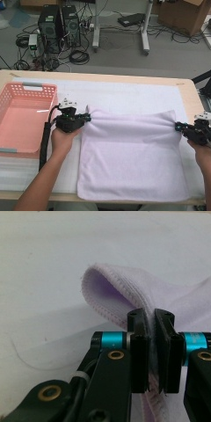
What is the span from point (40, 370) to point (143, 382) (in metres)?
0.09

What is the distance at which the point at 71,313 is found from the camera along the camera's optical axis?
0.599 feet

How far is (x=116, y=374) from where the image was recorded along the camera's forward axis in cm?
6.1

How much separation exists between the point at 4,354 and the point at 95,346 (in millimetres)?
96

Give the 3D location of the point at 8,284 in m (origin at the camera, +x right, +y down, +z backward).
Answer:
(-0.090, -0.030, -0.191)

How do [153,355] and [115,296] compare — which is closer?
[153,355]

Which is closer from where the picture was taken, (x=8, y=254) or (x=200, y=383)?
(x=200, y=383)

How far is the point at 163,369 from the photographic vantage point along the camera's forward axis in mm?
82

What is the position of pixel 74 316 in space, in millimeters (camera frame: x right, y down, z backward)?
(-28, 0, -181)

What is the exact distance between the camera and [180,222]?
361 millimetres

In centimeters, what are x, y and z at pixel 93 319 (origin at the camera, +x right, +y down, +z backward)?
(-1.0, 0.3, -18.2)

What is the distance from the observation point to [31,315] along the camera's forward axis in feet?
0.57

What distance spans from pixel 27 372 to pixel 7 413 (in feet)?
0.09

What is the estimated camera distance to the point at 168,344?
0.08 metres

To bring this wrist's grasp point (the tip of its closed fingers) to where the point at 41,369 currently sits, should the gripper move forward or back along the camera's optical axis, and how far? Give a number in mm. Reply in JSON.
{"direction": "forward", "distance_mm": 36}

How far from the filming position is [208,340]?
0.08 meters

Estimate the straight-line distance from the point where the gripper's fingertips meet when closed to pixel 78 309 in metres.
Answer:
0.09

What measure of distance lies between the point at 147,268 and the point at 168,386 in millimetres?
193

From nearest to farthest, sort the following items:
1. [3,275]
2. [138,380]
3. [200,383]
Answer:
[200,383]
[138,380]
[3,275]

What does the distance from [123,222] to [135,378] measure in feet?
0.96

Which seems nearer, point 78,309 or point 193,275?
point 78,309

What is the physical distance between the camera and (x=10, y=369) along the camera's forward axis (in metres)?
0.14

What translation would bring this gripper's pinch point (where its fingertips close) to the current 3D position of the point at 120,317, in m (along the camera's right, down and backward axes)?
(-0.014, -0.007, -0.012)

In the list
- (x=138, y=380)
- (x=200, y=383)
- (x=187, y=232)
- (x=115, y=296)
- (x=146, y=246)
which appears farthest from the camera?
(x=187, y=232)

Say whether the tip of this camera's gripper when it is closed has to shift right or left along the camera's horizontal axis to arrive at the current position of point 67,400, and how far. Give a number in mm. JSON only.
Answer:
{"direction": "left", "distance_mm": 35}

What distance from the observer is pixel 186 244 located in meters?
0.31

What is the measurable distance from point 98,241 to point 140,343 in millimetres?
218
